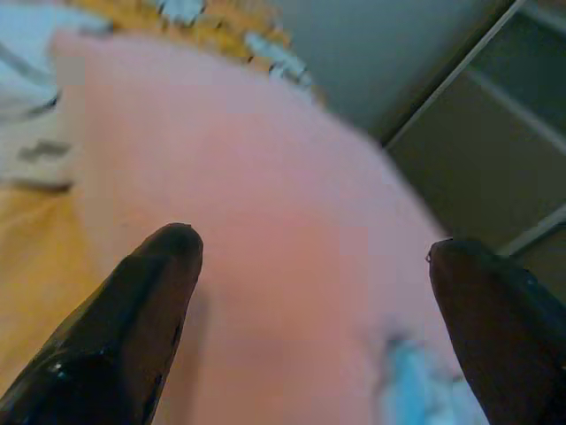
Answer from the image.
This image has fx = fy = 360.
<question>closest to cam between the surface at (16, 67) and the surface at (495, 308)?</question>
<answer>The surface at (495, 308)</answer>
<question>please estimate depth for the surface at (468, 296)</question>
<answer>8.4 cm</answer>
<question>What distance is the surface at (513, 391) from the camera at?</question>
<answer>6.9 cm</answer>
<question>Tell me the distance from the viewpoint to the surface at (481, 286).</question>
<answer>7.9 cm</answer>
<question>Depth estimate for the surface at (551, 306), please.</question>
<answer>6.7 cm</answer>
